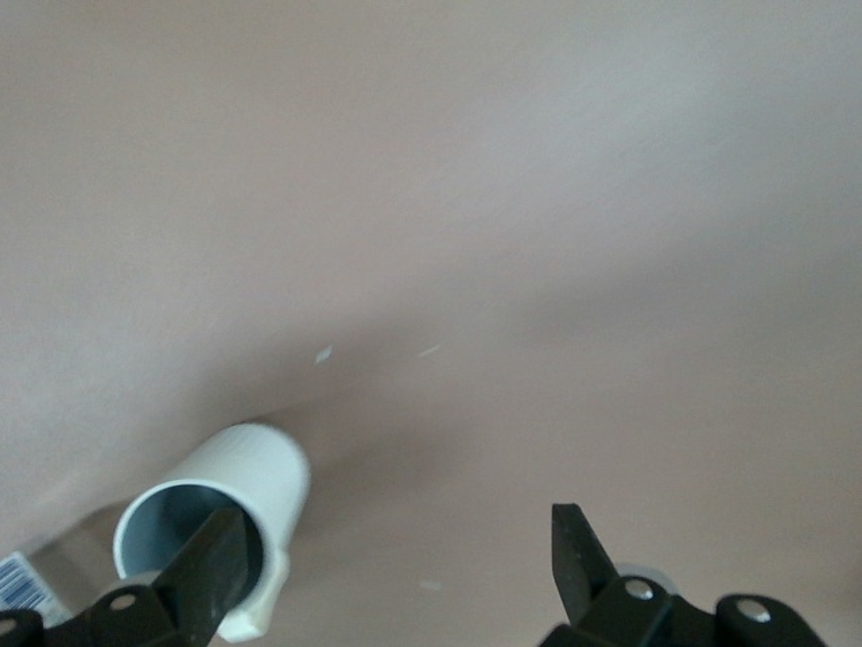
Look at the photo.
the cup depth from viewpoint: 12 in
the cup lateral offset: 4 in to the left
